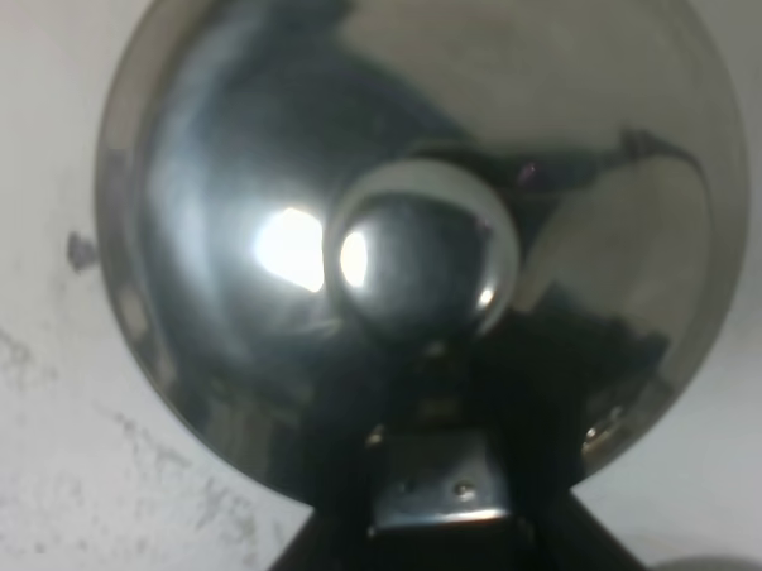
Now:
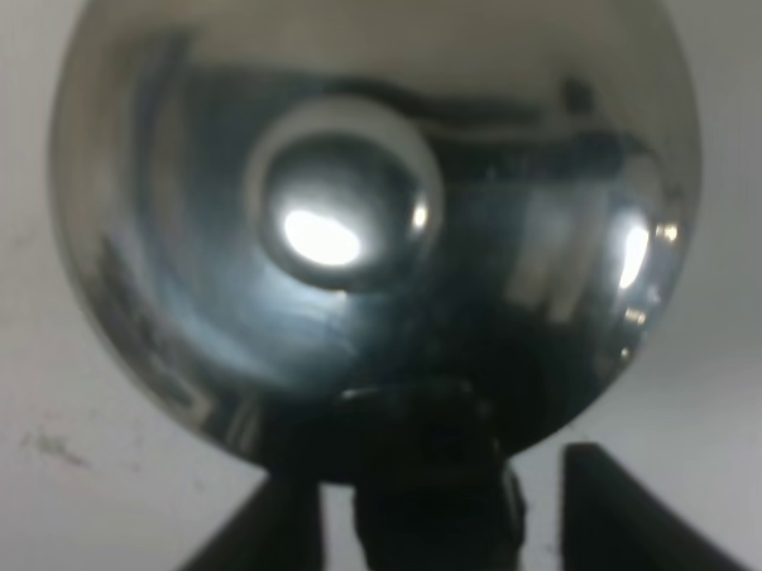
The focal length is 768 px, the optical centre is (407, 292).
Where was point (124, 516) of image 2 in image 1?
out of view
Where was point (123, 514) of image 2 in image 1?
out of view
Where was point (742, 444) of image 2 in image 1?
out of view
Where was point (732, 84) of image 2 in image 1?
out of view
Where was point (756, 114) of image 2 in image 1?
out of view
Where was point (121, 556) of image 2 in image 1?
out of view
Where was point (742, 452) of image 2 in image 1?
out of view
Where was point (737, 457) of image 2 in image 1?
out of view
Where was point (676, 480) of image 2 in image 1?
out of view
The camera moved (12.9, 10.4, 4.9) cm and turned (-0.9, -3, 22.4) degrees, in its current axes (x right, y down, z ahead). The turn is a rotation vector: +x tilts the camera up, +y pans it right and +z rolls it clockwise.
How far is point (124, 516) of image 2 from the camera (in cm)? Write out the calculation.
Match in image 1: out of view, so can't triangulate
Depth ~ 19.4 cm
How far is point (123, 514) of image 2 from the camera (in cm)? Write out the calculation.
Match in image 1: out of view, so can't triangulate
Depth ~ 19.4 cm
